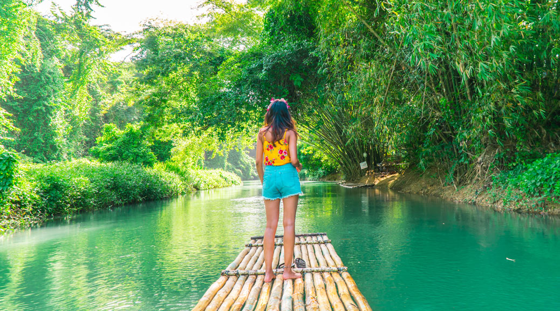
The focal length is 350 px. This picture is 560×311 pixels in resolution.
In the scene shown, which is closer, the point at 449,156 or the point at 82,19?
the point at 449,156

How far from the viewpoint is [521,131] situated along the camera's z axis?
23.7ft

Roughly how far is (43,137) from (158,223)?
714 inches

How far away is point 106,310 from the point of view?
2.69 m

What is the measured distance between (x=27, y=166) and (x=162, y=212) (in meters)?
3.88

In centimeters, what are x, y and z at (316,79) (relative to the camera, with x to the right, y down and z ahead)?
(124, -258, 1194)

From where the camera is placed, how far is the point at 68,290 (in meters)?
3.20

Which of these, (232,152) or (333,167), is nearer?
(333,167)

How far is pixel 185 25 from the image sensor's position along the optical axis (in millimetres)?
14688

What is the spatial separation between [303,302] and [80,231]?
18.5 feet

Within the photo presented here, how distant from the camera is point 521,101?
5902 millimetres

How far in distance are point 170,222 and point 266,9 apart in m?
8.99

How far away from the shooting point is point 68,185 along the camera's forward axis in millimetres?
8844

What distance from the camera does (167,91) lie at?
48.2ft

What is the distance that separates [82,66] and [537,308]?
24.6 m

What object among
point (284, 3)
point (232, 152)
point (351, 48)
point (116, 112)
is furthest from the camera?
point (232, 152)

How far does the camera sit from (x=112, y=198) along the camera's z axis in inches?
432

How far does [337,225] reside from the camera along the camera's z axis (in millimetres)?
6117

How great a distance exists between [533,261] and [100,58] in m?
23.8

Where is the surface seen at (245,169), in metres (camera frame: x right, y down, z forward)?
(-5.98, 2.46, 60.22)

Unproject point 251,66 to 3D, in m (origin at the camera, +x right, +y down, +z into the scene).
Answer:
(-0.92, -2.89, 11.41)

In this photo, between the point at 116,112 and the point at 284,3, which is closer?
the point at 284,3

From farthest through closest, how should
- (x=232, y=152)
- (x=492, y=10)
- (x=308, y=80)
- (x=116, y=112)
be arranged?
(x=232, y=152)
(x=116, y=112)
(x=308, y=80)
(x=492, y=10)
